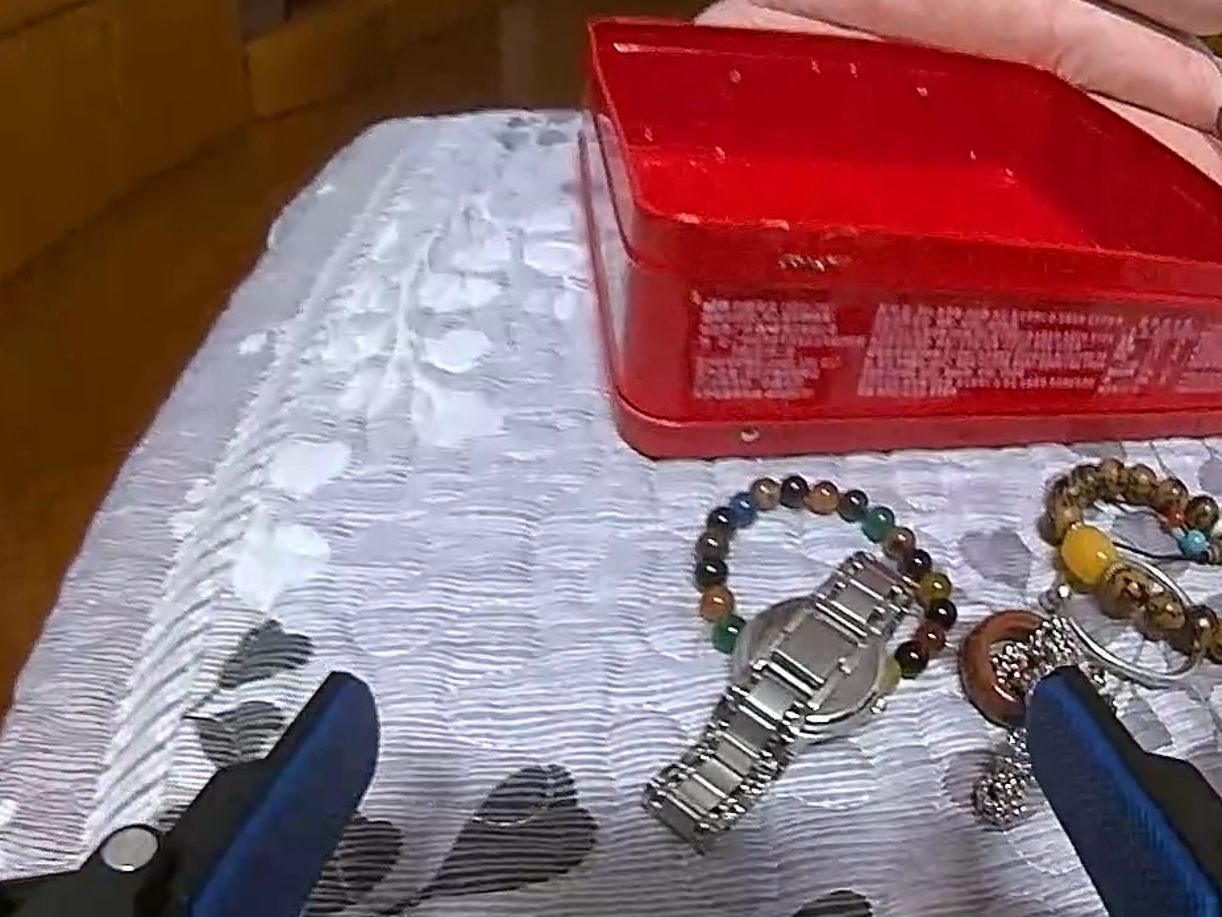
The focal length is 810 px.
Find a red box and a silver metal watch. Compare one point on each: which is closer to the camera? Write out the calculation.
Red box: pixel (844, 245), depth ≈ 17.8 cm
Silver metal watch: pixel (807, 667), depth ≈ 14.8 cm
Depths: 14.8 < 17.8
Closer to the camera: silver metal watch
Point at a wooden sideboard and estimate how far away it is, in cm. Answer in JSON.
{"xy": [77, 108], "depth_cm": 102.3}
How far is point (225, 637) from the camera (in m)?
0.151
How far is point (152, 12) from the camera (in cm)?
110.9
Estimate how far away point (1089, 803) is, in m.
0.087
